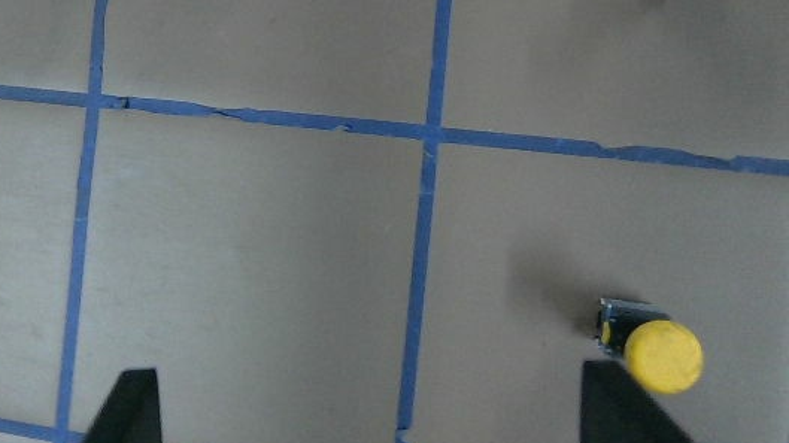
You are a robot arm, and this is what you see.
The lateral offset of the yellow button at [664, 351] from the gripper fingertips is 6.8 in right.
The forward distance from the fingertips along the gripper's axis to the yellow button at [664, 351] is 7.9 in.
